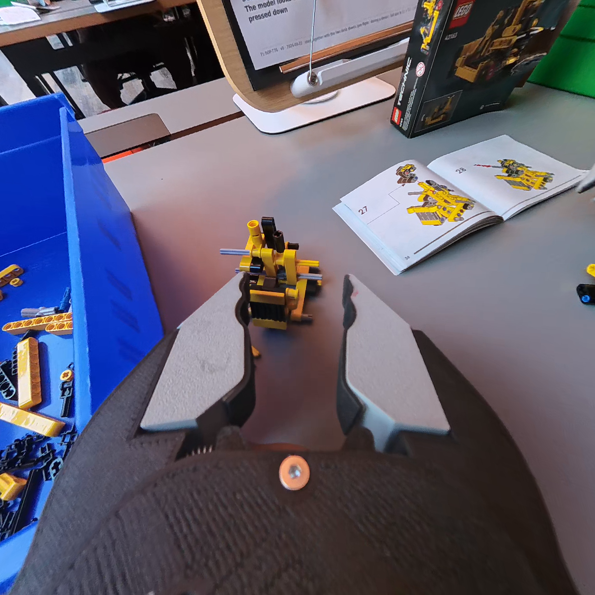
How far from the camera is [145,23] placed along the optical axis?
116.6cm

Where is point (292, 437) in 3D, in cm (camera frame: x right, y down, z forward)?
(-0.3, 8.4, 15.1)

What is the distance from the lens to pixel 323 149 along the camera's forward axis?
0.316 meters

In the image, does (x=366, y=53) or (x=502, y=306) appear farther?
(x=366, y=53)

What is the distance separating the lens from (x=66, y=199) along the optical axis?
12.6 centimetres

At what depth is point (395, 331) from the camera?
9.1 cm

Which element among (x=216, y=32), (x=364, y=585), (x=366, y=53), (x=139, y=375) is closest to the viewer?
(x=364, y=585)

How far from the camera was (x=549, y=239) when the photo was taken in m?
0.213

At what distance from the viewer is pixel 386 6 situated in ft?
0.906

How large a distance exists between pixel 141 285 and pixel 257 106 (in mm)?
216

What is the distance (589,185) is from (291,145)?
11.32 inches

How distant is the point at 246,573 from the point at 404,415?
0.045 meters

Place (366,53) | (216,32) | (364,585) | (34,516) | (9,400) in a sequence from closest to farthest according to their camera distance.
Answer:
(364,585) → (34,516) → (9,400) → (216,32) → (366,53)

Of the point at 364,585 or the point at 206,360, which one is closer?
the point at 364,585

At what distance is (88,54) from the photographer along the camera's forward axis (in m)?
1.134

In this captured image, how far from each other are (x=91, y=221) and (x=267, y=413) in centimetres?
15.0

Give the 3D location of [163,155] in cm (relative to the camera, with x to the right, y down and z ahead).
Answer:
(-18.1, -19.3, 34.0)

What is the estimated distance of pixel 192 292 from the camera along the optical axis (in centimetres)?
21.5

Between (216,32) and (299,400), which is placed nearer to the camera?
(299,400)

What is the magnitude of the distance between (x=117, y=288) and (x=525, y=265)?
289mm

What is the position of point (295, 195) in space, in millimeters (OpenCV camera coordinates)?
(-2, -112, 273)

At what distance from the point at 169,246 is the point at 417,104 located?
12.30 inches

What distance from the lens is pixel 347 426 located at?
79 millimetres
